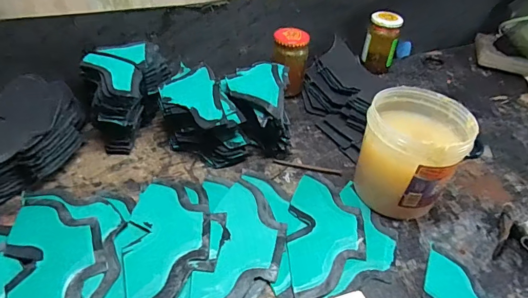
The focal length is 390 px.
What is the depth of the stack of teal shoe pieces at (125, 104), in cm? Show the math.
Endpoints: (127, 43), (127, 154)
Real size ≈ 16.1 cm
Size in pixels = 154 − 43 = 111 px
Depth = focal length × real size / size in pixels = 390 × 16.1 / 111 = 56.6 cm
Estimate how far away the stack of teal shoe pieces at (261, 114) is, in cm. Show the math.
Endpoints: (267, 62), (267, 155)
Real size ≈ 14.0 cm
Size in pixels = 155 − 62 = 93 px
Depth = focal length × real size / size in pixels = 390 × 14.0 / 93 = 58.7 cm
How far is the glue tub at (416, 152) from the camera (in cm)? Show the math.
Endpoints: (434, 91), (387, 217)
Real size ≈ 17.1 cm
Size in pixels = √((434 − 387)² + (217 − 91)²) = 134 px
Depth = focal length × real size / size in pixels = 390 × 17.1 / 134 = 49.8 cm
